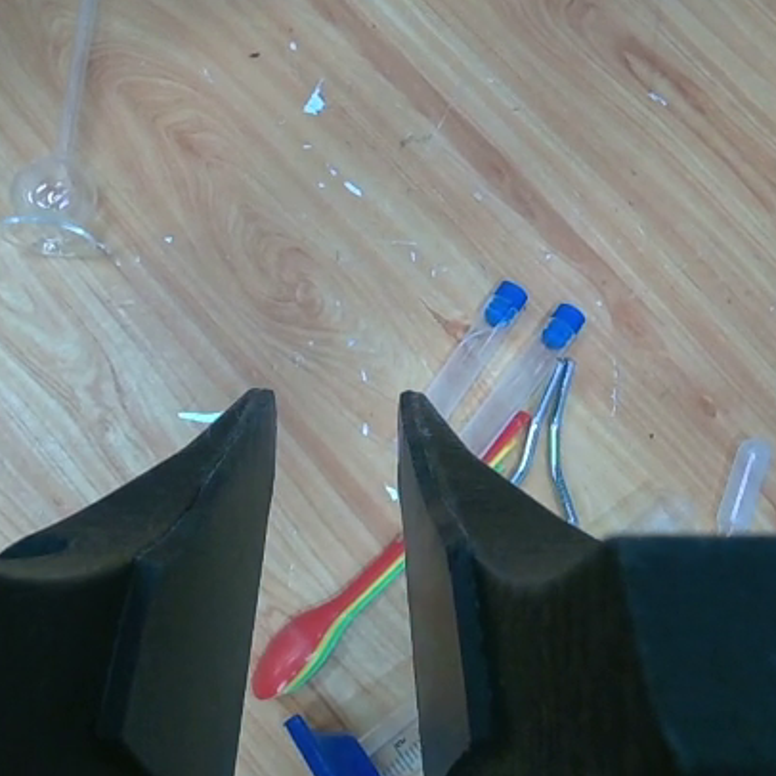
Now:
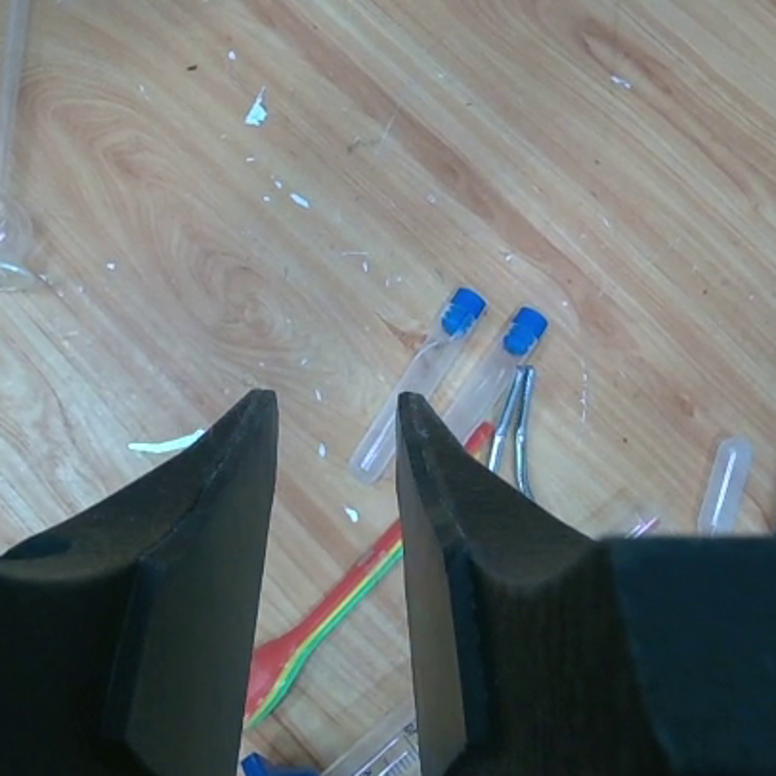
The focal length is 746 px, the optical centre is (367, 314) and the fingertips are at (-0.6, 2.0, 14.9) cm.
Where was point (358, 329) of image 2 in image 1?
[404, 315]
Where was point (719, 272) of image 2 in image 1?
[743, 283]
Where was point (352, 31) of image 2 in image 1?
[408, 32]
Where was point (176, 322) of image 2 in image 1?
[230, 297]
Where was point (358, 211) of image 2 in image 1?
[408, 202]
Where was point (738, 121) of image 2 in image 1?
[765, 143]
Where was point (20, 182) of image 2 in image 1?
[82, 153]
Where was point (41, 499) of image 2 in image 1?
[90, 462]
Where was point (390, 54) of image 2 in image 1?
[444, 56]
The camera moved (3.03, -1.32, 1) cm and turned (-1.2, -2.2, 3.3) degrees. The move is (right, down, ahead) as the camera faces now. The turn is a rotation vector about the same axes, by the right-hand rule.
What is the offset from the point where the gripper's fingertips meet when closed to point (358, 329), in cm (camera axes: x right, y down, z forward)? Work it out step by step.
Match in image 1: (404, 315)
Lens distortion: small
With the camera's turn undone = (404, 315) rotated by (1.2, 2.2, -3.3) degrees = (432, 296)
Parallax in x = 432 − 358 = 74 px
Pixels from centre = 432 − 367 = 65 px
Depth = (focal length × move right − pixels from centre × move ahead) ÷ parallax = (746 × 3.03 − 65 × 1) ÷ 74 = (2260.38 − 65) ÷ 74 = 2195.38 ÷ 74 = 29.7 cm
Right of the camera = (x − centre x) × depth ÷ focal length = (358 − 367) × 29.7 ÷ 746 = -0.4 cm
Down from the camera = (y − centre y) × depth ÷ focal length = (329 − 314) × 29.7 ÷ 746 = 0.6 cm
Offset = (right, down, depth) − fingertips = (-0.4, 0.6, 29.7) − (-0.6, 2.0, 14.9) = (0.2, -1.4, 14.8) cm
If I closed now, would that point be between the fingertips? no
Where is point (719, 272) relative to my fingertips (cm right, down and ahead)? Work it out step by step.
Match in image 1: (743, 283)
Lens distortion: small
With the camera's turn undone = (743, 283) rotated by (1.2, 2.2, -3.3) degrees = (777, 244)
Parallax in x = 777 − 719 = 58 px
Pixels from centre = 777 − 367 = 410 px
Depth = (focal length × move right − pixels from centre × move ahead) ÷ parallax = (746 × 3.03 − 410 × 1) ÷ 58 = (2260.38 − 410) ÷ 58 = 1850.38 ÷ 58 = 31.9 cm
Right of the camera = (x − centre x) × depth ÷ focal length = (719 − 367) × 31.9 ÷ 746 = 15.1 cm
Down from the camera = (y − centre y) × depth ÷ focal length = (272 − 314) × 31.9 ÷ 746 = -1.8 cm
Offset = (right, down, depth) − fingertips = (15.1, -1.8, 31.9) − (-0.6, 2.0, 14.9) = (15.7, -3.8, 17.0) cm
If I closed now, would that point be between the fingertips? no
